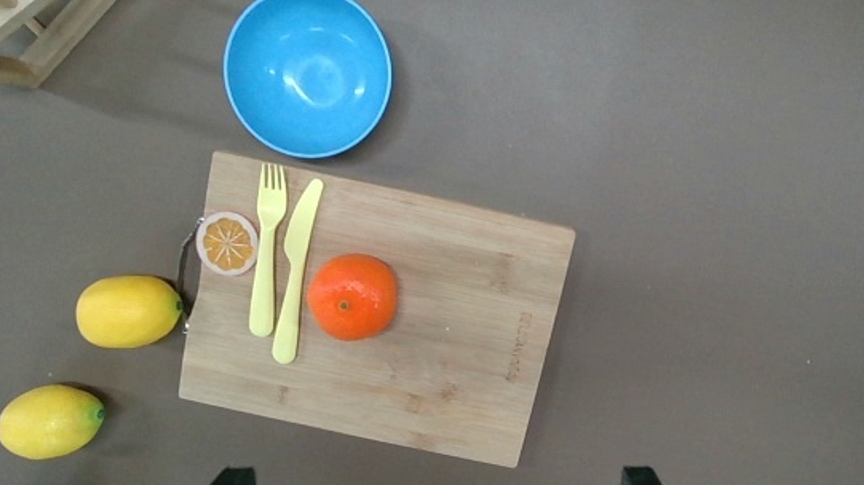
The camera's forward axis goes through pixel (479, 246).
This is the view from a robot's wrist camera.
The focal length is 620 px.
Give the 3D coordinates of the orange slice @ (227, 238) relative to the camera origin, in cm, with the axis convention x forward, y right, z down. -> (55.8, -22.8, -0.7)
